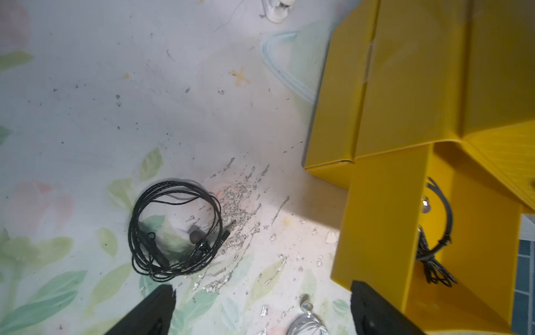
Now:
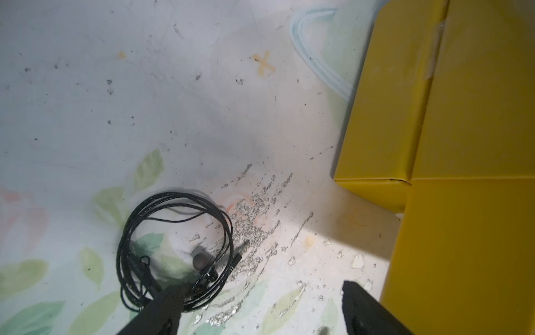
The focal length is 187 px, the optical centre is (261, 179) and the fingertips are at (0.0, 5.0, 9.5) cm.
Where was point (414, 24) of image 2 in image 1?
[355, 43]
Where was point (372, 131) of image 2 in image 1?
[329, 126]
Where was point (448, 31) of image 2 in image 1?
[374, 49]
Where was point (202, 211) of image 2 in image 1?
[196, 196]
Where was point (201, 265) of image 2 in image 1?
[196, 239]
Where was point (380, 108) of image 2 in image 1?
[334, 108]
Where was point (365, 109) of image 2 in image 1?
[324, 110]
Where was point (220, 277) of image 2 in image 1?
[212, 247]
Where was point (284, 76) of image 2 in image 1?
[258, 86]
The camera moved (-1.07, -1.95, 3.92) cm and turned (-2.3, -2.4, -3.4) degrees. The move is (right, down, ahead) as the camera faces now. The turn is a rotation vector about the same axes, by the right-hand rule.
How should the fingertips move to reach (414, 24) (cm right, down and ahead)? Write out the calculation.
Match in image 1: (355, 43)
Lens distortion: small
With the camera's turn undone = (355, 43) rotated by (2.3, 2.4, 3.4) degrees = (377, 34)
Disparity in x = 377 - 414 = -37 px
Pixels from centre = 377 - 261 = 116 px
Depth = (focal length * move right - pixels from centre * move ahead) / disparity = (187 * (-1.07) - 116 * 3.92) / (-37) = (-200.09 - 454.72) / (-37) = -654.81 / (-37) = 17.7 cm
Right of the camera ~ 14.4 cm
Down from the camera ~ -13.7 cm
Offset = (right, down, depth) - fingertips = (14.4, -13.7, 17.7) - (0.0, 5.0, 9.5) = (14.4, -18.7, 8.2) cm
Is that point where the fingertips would close? no
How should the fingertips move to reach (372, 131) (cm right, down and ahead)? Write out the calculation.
Match in image 1: (329, 126)
Lens distortion: small
With the camera's turn undone = (329, 126) rotated by (2.3, 2.4, 3.4) degrees = (342, 121)
Disparity in x = 342 - 372 = -30 px
Pixels from centre = 342 - 261 = 81 px
Depth = (focal length * move right - pixels from centre * move ahead) / disparity = (187 * (-1.07) - 81 * 3.92) / (-30) = (-200.09 - 317.52) / (-30) = -517.61 / (-30) = 17.3 cm
Right of the camera ~ 10.3 cm
Down from the camera ~ -4.2 cm
Offset = (right, down, depth) - fingertips = (10.3, -4.2, 17.3) - (0.0, 5.0, 9.5) = (10.3, -9.2, 7.8) cm
Is that point where the fingertips would close? no
